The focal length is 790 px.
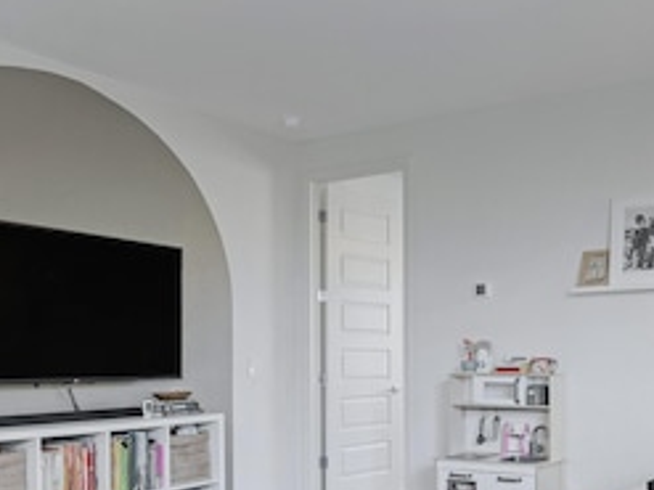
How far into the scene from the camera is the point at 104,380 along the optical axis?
4253mm

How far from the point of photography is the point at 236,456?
495 cm

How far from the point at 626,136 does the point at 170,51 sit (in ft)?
7.83

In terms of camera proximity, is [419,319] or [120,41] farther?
[419,319]

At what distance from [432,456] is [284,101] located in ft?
7.52

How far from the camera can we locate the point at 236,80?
452 cm

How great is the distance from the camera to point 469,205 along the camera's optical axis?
482cm

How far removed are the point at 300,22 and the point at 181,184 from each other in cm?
151

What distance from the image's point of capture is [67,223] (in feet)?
14.1

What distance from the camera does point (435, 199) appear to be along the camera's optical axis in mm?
4966

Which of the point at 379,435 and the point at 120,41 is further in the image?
the point at 379,435

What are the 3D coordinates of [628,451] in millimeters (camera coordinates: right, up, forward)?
(1638, -1114, 3977)

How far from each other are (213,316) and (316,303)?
78 centimetres

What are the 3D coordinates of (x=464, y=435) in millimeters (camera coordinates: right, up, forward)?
(844, -1164, 4636)

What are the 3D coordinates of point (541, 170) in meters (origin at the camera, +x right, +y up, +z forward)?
(1.26, 0.42, 4.55)

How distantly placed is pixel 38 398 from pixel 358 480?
7.81 ft

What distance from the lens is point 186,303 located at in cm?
481

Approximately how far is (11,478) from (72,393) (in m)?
0.70

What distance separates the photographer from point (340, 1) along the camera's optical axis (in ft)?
11.5

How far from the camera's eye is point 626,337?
13.4ft
